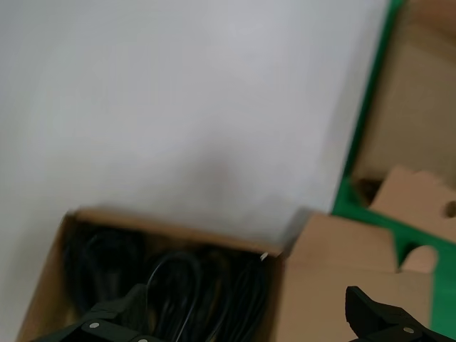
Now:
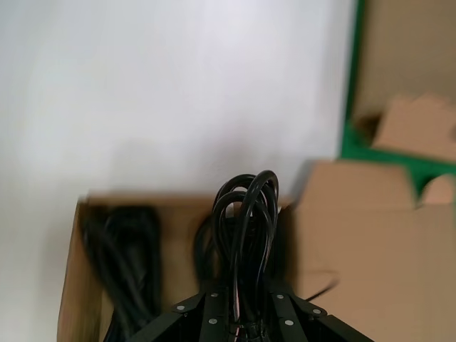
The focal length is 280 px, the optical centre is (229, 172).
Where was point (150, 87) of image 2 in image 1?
[161, 109]
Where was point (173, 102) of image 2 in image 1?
[181, 127]
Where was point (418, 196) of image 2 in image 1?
[401, 261]
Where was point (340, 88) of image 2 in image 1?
[344, 144]
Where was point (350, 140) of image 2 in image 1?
[345, 196]
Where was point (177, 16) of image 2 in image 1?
[202, 44]
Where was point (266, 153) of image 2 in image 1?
[264, 195]
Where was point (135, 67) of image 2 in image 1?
[150, 85]
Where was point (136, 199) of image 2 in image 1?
[126, 222]
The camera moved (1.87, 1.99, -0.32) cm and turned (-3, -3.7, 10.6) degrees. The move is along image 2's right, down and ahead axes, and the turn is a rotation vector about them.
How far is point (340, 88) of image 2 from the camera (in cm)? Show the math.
In image 1: (344, 144)
Lens distortion: small
Without the rotation = (344, 144) rotated by (3, 3.7, -10.6) degrees = (358, 105)
Parallax in x = 358 - 340 = 18 px
Pixels from centre = 358 - 229 = 129 px
Depth = (focal length × move right - pixels from centre × move ahead) / parallax = (280 × 1.87 - 129 × (-0.32)) / 18 = (523.6 - (-41.28)) / 18 = 564.88 / 18 = 31.4 cm
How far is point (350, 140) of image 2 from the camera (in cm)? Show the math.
In image 1: (345, 196)
Lens distortion: small
Without the rotation = (345, 196) rotated by (3, 3.7, -10.6) degrees = (368, 158)
Parallax in x = 368 - 350 = 18 px
Pixels from centre = 368 - 229 = 139 px
Depth = (focal length × move right - pixels from centre × move ahead) / parallax = (280 × 1.87 - 139 × (-0.32)) / 18 = (523.6 - (-44.48)) / 18 = 568.08 / 18 = 31.6 cm
